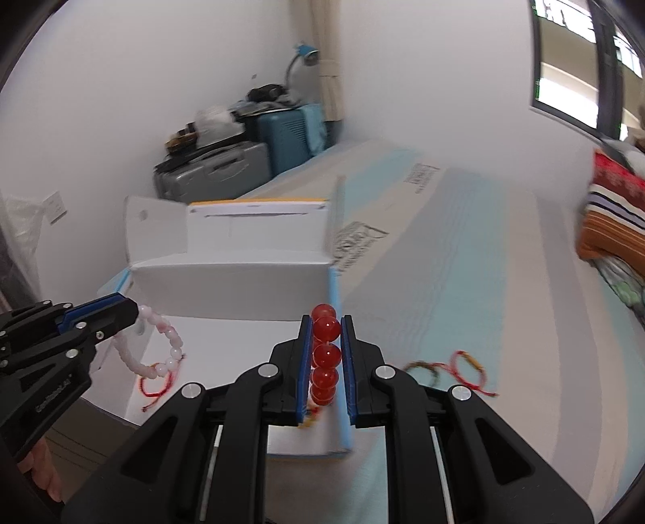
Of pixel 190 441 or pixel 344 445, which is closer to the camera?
pixel 190 441

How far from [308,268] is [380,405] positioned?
26.5 cm

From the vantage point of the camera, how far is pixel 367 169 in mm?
949

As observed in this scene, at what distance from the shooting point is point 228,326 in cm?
38.2

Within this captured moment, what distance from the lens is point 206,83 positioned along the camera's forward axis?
30.46 inches

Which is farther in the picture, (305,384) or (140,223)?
(140,223)

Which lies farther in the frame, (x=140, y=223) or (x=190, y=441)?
(x=140, y=223)

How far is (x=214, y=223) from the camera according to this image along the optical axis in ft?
1.743

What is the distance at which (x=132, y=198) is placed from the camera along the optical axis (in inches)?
12.52

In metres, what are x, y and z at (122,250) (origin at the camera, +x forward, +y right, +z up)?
(0.754, -0.847, 0.050)

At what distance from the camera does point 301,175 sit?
859 millimetres

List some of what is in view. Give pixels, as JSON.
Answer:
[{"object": "window", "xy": [585, 61]}, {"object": "red cord bracelet", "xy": [155, 383]}, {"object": "red bead bracelet", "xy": [325, 357]}]

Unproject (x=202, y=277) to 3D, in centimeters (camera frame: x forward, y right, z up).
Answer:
(33.3, -18.7, -2.3)

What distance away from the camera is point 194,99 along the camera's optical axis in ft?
2.547

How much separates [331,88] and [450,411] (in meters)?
1.331

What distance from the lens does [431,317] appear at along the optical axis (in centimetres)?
40.0

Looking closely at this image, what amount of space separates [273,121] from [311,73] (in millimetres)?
470

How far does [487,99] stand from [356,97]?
2.209ft
